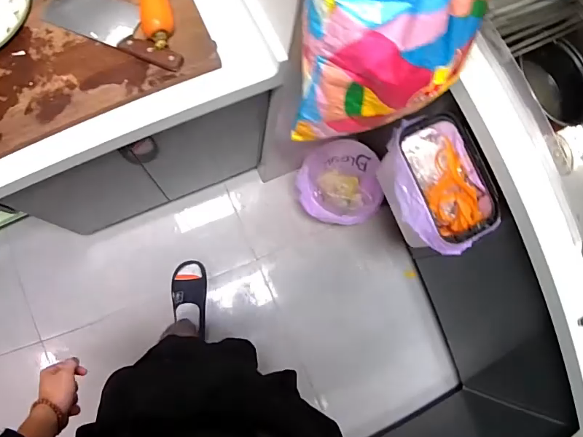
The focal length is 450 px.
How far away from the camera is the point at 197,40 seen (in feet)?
2.228

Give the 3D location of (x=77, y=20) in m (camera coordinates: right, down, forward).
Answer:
(-0.565, -0.525, 1.019)

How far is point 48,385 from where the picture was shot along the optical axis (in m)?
0.556

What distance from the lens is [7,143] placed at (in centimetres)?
62.7

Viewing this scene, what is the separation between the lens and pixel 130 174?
125.9 centimetres

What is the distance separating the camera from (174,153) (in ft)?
4.751

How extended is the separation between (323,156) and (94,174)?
0.694 metres

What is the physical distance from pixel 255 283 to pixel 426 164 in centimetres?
78.3

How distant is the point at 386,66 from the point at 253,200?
3.501 feet

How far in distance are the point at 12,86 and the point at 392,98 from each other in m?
0.612

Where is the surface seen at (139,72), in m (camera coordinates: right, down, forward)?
(-0.241, -0.233, 0.663)

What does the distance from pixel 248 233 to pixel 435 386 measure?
854 millimetres

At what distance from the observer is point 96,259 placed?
56.85 inches

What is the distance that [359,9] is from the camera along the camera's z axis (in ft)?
1.438

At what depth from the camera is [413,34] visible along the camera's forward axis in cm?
43.3

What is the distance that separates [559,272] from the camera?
723 millimetres

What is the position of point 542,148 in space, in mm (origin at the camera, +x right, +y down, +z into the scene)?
(489, -120, 766)
